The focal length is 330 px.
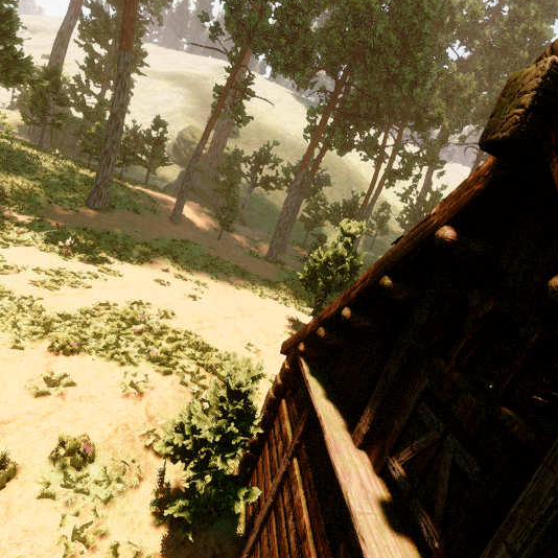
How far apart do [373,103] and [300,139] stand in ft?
138

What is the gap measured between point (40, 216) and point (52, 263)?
5.53 meters

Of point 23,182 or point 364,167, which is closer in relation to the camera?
point 23,182

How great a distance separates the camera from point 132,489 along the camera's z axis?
635 centimetres

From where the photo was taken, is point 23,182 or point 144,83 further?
point 144,83

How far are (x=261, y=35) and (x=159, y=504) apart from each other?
26047 millimetres

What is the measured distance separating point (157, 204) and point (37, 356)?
20170mm

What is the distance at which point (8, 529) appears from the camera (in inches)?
196

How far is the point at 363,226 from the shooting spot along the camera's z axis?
15.8 metres

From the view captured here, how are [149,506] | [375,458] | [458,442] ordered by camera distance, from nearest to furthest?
[458,442], [375,458], [149,506]

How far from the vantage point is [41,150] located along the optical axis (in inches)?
1024

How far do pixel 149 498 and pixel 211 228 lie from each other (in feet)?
79.9

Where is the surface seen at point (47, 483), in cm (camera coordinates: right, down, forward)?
(-396, 350, 567)

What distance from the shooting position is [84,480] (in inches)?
235

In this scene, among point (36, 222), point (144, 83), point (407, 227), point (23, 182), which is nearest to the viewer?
point (36, 222)

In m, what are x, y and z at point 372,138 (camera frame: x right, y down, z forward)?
(8.48, -12.68, 30.58)

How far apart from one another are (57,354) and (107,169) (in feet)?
52.7

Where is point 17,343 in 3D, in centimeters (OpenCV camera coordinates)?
(-628, 155, 809)

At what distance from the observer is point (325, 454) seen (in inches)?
178

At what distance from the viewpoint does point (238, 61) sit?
23.2 meters

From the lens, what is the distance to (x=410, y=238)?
3.86 metres

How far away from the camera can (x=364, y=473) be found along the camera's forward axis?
3.83 metres
